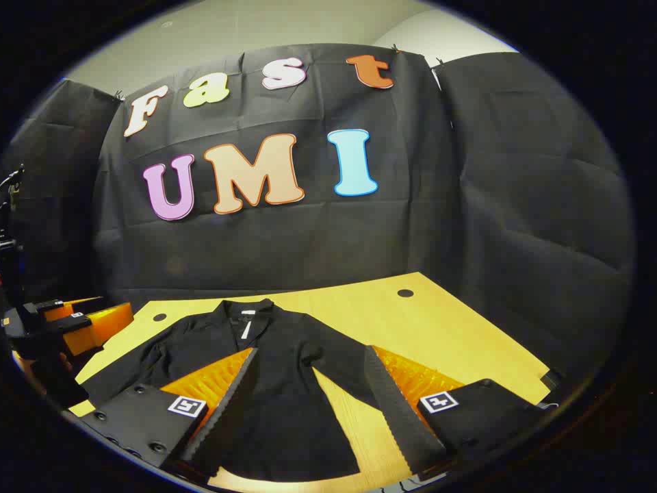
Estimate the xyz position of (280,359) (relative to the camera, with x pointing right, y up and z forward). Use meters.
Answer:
(-0.095, -0.266, 0.411)

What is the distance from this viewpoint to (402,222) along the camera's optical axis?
2.868ft

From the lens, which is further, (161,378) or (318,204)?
(318,204)

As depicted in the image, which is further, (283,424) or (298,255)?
(298,255)

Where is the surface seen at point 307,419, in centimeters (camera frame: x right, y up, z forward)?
(-2.4, -30.9, 25.6)

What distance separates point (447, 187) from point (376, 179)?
334mm

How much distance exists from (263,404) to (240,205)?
75.7 centimetres

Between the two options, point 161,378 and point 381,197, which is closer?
point 161,378

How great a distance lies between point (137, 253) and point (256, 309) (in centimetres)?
74.9

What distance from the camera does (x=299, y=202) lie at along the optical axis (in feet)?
2.767

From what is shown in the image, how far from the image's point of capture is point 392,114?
2.540 ft

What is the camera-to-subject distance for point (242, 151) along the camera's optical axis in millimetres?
760

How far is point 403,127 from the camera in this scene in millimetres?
786

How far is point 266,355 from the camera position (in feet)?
1.395

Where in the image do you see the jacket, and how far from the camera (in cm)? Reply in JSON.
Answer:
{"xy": [274, 410], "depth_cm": 27.3}

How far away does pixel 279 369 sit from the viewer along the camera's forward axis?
382 millimetres

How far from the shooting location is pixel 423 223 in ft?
2.900

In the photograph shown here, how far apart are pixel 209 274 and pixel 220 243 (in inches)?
6.72
